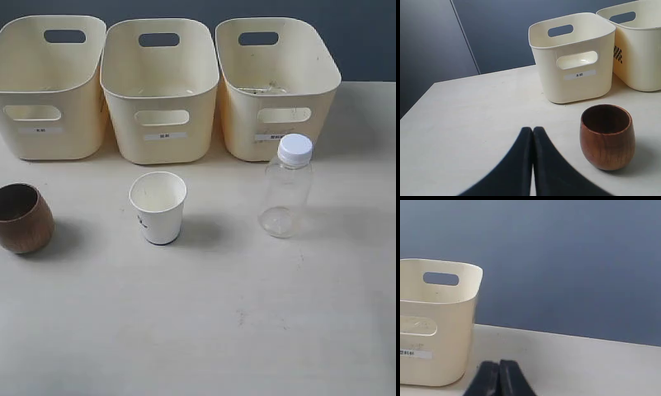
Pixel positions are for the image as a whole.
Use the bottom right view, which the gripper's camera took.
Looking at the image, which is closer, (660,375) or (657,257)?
(660,375)

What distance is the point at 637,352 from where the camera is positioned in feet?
2.229

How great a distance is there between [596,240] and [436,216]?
45.0cm

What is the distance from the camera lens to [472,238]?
2.939ft

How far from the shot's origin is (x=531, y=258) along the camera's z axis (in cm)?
90.3

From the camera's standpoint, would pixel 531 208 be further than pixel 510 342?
Yes

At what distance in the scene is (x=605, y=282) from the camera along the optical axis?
0.912 meters

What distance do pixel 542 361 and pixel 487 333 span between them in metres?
0.149

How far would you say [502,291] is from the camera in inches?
37.11

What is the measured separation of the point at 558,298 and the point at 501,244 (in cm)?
22.7

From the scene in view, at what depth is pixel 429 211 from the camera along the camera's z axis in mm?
880

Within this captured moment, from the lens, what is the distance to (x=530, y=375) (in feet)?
1.799

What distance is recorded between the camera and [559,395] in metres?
0.505

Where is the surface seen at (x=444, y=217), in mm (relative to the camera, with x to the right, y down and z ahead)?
(-244, -228, 883)

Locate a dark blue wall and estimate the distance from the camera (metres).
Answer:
(553, 235), 0.880 metres

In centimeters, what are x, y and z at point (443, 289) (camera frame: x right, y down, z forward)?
(-18.4, -1.8, 65.4)

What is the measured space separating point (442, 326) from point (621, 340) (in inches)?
26.34
